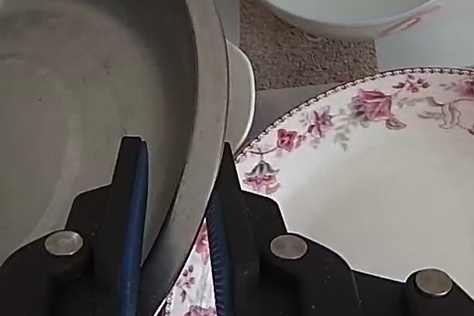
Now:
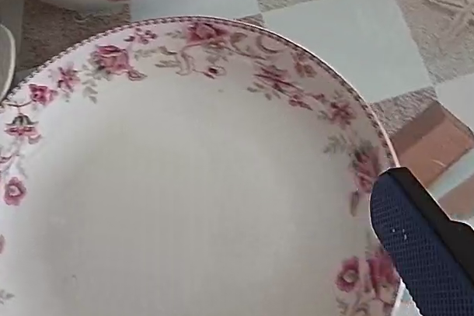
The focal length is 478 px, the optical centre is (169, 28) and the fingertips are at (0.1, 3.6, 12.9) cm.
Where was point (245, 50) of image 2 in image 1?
out of view
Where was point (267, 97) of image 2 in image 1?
out of view
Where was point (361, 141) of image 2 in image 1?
out of view
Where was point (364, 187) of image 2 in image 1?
out of view
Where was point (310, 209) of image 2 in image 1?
out of view
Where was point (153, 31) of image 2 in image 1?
[426, 80]
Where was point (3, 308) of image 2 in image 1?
out of view
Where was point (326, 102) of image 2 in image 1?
out of view
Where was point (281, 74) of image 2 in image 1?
out of view
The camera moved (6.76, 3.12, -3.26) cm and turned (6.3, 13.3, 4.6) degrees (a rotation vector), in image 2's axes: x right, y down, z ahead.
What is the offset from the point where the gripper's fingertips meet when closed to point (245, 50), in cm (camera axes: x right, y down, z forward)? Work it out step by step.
In image 1: out of view, so can't triangulate
Estimated depth ≈ 20.0 cm
Right of the camera = (x - centre x) · depth / focal length = (245 - 169) · 20.0 / 478 = 3.2 cm
Down from the camera = (y - centre y) · depth / focal length = (50 - 28) · 20.0 / 478 = 0.9 cm
From the fingertips = (right, down, depth) - fingertips = (3.2, 0.9, 20.0) - (0.1, 3.6, 12.9) = (3.1, -2.7, 7.1) cm
Would the fingertips close on that exact spot? no
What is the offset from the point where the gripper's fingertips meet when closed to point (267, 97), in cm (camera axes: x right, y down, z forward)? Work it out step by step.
In image 1: out of view, so can't triangulate
Estimated depth ≈ 19.8 cm
Right of the camera = (x - centre x) · depth / focal length = (267 - 169) · 19.8 / 478 = 4.1 cm
Down from the camera = (y - centre y) · depth / focal length = (97 - 28) · 19.8 / 478 = 2.9 cm
From the fingertips = (right, down, depth) - fingertips = (4.1, 2.9, 19.8) - (0.1, 3.6, 12.9) = (4.0, -0.7, 6.9) cm
Would the fingertips close on that exact spot? no
